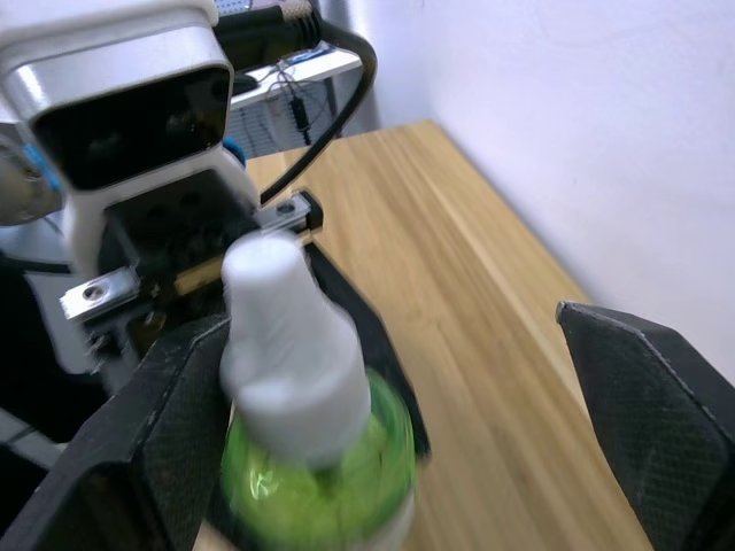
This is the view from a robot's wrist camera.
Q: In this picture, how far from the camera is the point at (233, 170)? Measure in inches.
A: Approximately 5.6 in
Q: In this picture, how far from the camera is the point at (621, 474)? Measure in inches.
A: Approximately 3.0 in
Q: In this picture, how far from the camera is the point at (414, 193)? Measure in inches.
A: Approximately 16.3 in
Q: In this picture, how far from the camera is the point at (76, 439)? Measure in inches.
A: Approximately 2.5 in
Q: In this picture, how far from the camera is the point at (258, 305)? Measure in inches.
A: Approximately 2.9 in
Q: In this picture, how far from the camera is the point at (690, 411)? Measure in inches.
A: Approximately 2.4 in
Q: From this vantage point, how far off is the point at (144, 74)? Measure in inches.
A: Approximately 3.6 in
